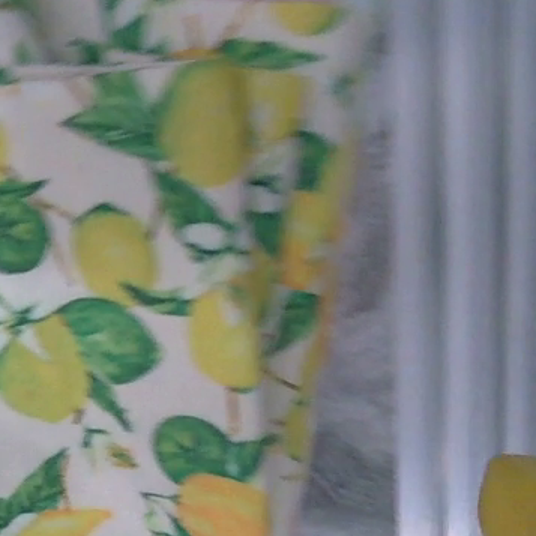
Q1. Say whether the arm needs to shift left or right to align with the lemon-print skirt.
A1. left

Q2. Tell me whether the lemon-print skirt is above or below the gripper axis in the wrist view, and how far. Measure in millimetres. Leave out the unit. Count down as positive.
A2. -15

